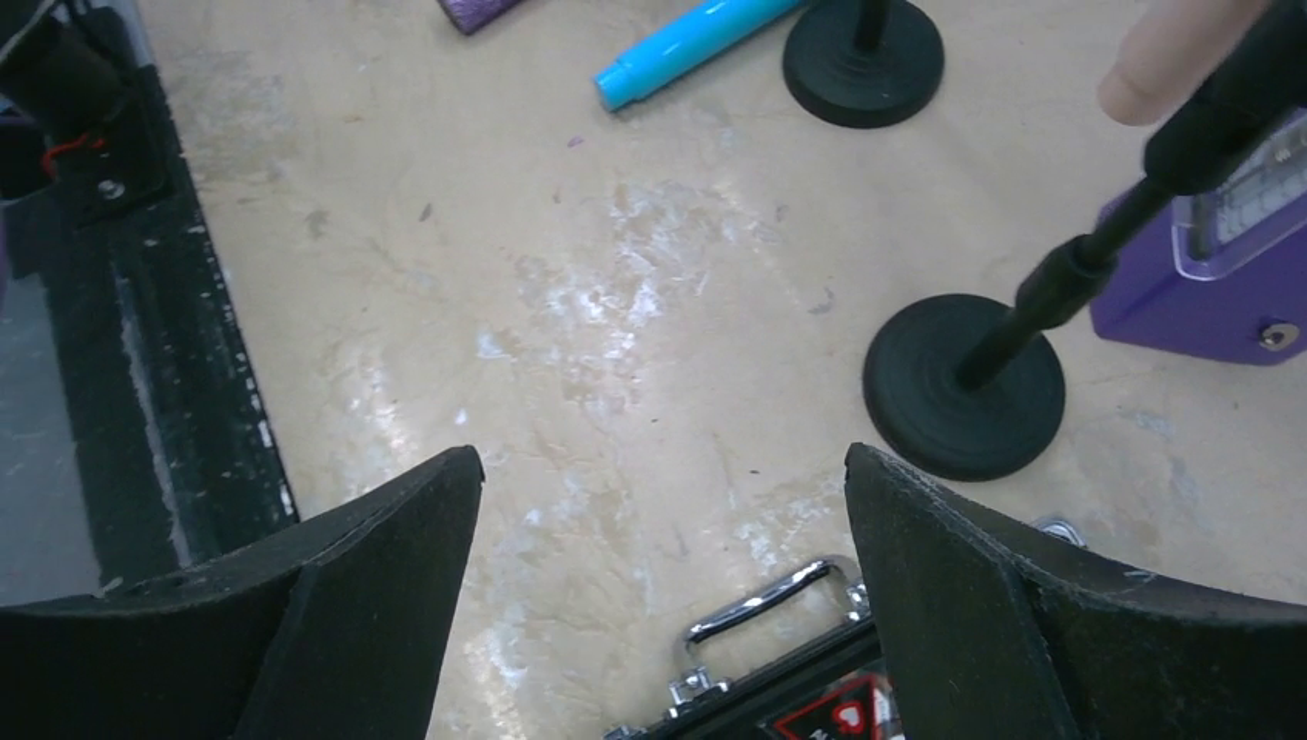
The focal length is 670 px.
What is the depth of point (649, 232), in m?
0.435
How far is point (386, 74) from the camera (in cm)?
49.7
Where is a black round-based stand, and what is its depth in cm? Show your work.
Position in the image: (863, 47)
Edges: (783, 63), (942, 63)
Apparent size = 942 − 783 = 159 px
True size ≈ 10.6 cm
Distance = focal length × true size ÷ apparent size = 670 × 10.6 ÷ 159 = 44.7 cm
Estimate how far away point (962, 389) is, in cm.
36.9
